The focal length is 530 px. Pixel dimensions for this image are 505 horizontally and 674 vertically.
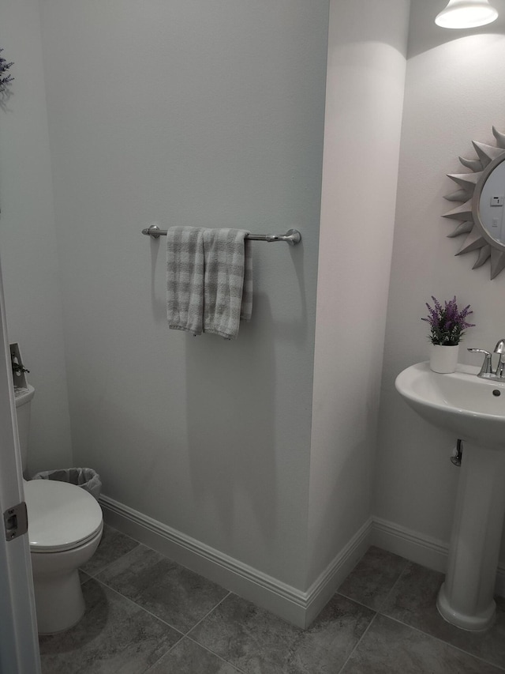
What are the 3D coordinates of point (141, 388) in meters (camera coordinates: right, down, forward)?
(-0.45, 0.21, 2.14)

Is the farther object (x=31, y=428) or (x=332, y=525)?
(x=31, y=428)

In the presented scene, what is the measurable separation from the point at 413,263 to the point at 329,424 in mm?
708

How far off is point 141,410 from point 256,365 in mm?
652

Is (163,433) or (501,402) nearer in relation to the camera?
(501,402)

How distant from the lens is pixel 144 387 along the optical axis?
2131 mm

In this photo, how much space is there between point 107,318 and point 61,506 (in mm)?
751

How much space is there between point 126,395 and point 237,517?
2.24 feet

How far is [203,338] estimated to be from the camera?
1.88 metres

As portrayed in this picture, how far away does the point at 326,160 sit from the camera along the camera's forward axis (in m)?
1.52

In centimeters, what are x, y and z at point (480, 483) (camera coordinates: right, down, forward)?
(76, 49, 176)

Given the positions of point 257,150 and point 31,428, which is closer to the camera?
point 257,150

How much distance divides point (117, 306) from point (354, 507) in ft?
4.11

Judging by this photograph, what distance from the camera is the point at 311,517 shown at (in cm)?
178

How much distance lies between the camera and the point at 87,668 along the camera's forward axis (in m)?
1.68

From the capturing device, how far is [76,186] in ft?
7.09

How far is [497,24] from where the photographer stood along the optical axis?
1696 millimetres

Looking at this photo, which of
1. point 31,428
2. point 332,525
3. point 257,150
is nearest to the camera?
point 257,150

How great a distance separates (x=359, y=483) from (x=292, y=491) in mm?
456

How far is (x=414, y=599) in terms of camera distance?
198cm

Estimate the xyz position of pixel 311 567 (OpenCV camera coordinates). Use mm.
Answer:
(204, 798, 1826)

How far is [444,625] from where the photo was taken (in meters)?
1.86

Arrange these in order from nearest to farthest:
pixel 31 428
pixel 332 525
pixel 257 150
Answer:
pixel 257 150 < pixel 332 525 < pixel 31 428
